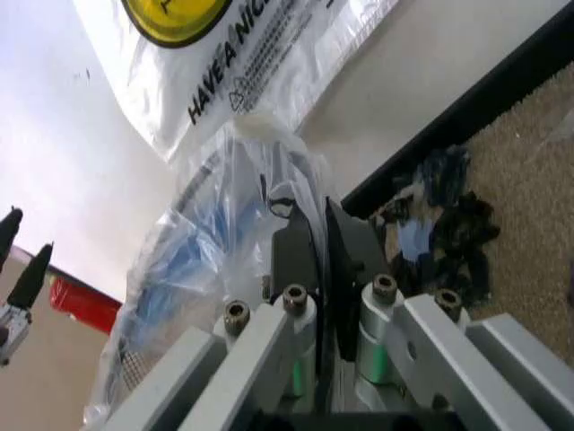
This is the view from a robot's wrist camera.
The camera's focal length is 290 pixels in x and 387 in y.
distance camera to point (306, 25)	11.9 inches
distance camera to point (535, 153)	12.7 inches
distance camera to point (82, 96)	17.6 inches
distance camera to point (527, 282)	11.3 inches
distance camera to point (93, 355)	72.5 inches
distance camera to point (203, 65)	12.6 inches
